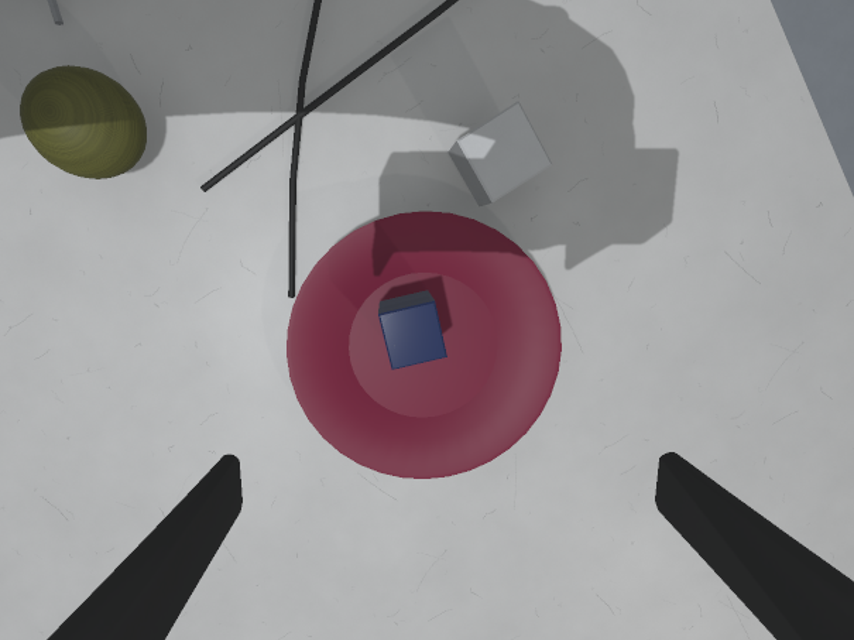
Pointing the fingers straight at the cube at pixel (500, 156) calls for a shift of 4.2 centimeters right and 9.8 centimeters up.
In the tool frame, the block at pixel (411, 329) is offset from the fingertips by 0.7 centimeters left, 0.4 centimeters up and 14.5 centimeters forward.
The left/right gap between the gripper fingers and the ball measures 16.9 centimeters left.
